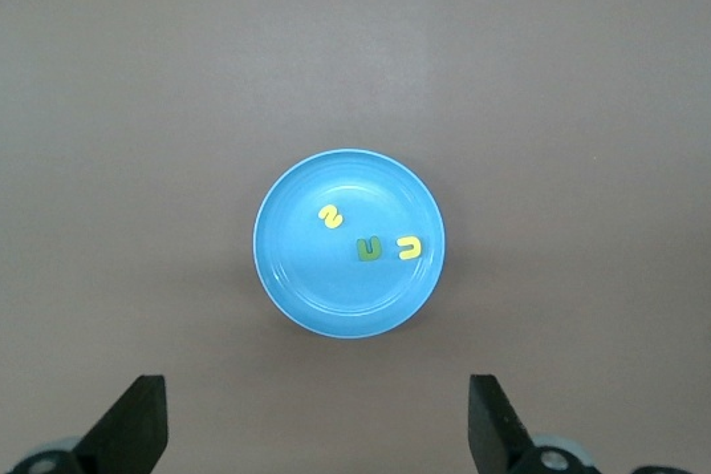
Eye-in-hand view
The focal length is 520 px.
The blue plate located at [321, 284] sits 15.5 in from the gripper's fingertips.
